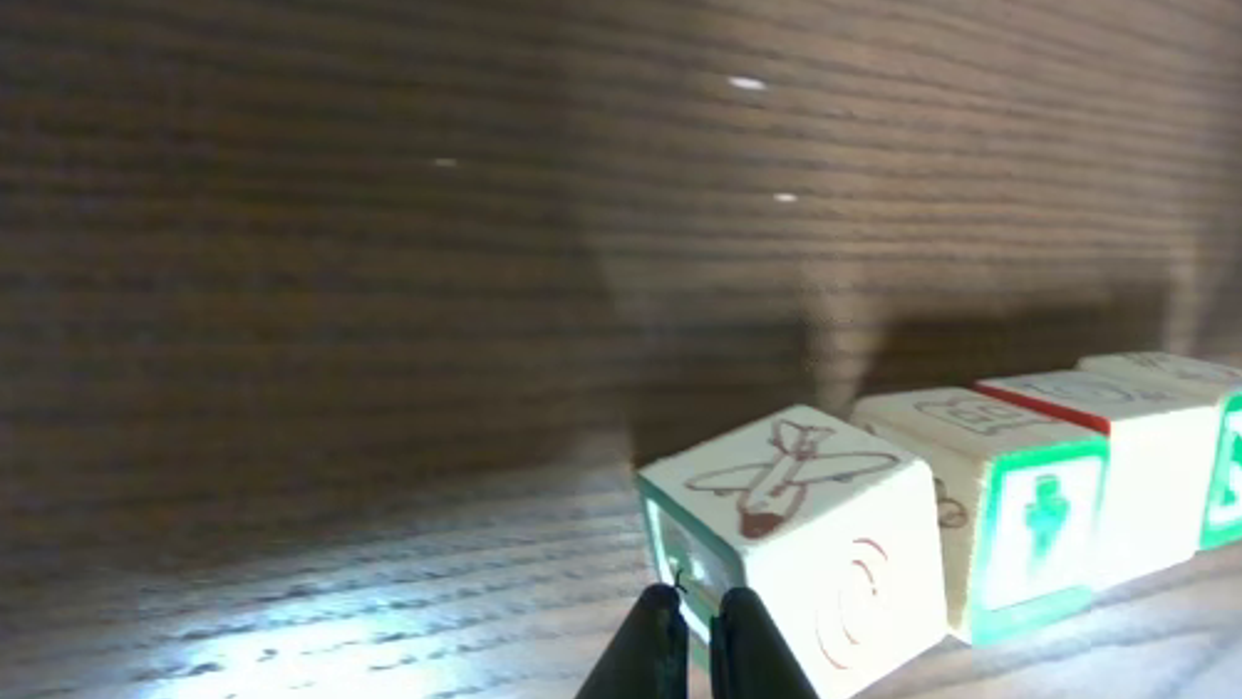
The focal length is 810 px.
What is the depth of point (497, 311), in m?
0.10
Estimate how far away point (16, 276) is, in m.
0.08
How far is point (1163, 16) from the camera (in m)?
0.16
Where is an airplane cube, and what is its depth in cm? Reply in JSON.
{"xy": [789, 506], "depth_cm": 10.2}
